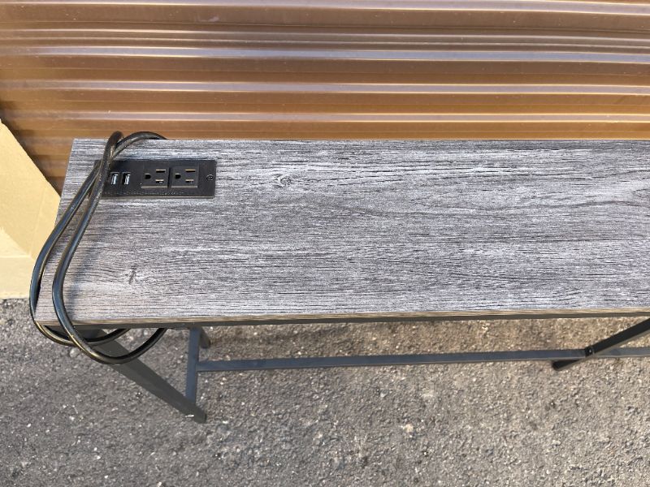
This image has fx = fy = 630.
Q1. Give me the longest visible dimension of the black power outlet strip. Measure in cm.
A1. The real-world length of the black power outlet strip comes to approximately 16 cm.

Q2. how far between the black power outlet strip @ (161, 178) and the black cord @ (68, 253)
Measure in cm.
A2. Measured in 3D, the distance from the black power outlet strip @ (161, 178) to the black cord @ (68, 253) is 17 cm.

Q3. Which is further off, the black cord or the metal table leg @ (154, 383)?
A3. For the black cord versus the metal table leg @ (154, 383), the deeper object is the metal table leg.

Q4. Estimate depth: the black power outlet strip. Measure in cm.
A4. The black power outlet strip lies at roughly 90 cm from the camera.

